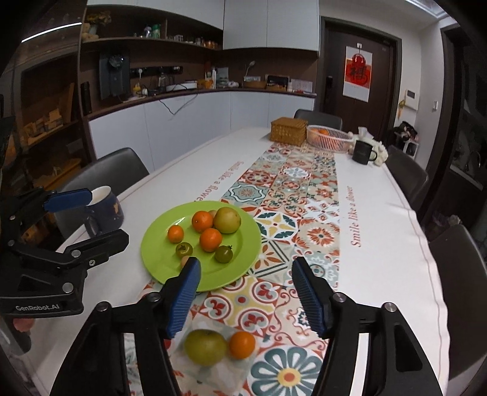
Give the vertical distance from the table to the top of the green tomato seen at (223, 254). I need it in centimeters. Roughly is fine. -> 3 centimeters
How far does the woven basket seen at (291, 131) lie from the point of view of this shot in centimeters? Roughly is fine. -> 80 centimeters
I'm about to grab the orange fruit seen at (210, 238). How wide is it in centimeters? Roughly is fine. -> 4 centimeters
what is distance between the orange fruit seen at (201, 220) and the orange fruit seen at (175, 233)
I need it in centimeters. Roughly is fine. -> 5 centimeters
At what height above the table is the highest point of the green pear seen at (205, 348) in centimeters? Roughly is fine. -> 4 centimeters
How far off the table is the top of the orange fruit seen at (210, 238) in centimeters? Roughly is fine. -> 4 centimeters
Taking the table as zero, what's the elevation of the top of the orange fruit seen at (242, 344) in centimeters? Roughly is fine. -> 3 centimeters
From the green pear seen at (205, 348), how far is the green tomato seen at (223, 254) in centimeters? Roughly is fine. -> 15 centimeters
